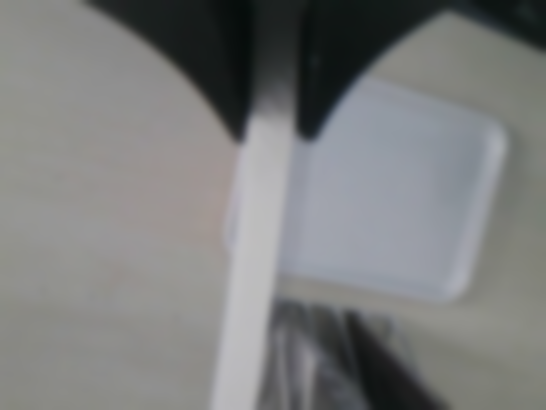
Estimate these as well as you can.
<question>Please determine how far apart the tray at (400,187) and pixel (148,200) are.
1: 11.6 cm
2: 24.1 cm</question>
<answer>2</answer>
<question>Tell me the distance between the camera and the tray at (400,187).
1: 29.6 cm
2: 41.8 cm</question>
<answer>2</answer>
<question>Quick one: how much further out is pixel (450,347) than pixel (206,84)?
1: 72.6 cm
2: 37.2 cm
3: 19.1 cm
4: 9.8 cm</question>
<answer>2</answer>
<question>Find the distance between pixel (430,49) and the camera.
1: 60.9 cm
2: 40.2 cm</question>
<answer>2</answer>
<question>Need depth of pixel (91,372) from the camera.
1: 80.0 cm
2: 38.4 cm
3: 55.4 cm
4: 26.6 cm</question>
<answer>2</answer>
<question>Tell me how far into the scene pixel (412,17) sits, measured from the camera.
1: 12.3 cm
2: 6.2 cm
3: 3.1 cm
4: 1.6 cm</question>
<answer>2</answer>
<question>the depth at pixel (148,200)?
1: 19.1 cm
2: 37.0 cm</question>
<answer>2</answer>
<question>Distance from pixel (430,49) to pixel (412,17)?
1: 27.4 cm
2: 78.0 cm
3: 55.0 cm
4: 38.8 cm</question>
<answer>4</answer>
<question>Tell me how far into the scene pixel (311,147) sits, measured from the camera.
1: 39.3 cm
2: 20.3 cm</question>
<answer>1</answer>
